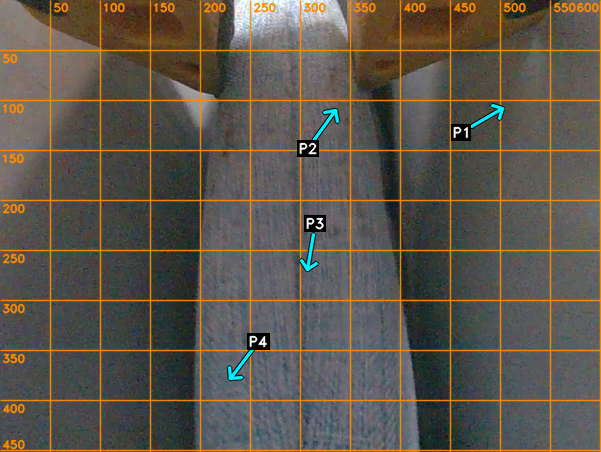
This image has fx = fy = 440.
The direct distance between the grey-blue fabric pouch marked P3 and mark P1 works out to 41 mm.
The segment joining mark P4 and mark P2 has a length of 48 mm.
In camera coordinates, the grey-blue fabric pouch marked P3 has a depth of 66 mm.
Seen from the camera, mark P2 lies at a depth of 79 mm.
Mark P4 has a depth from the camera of 63 mm.
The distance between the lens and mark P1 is 73 mm.
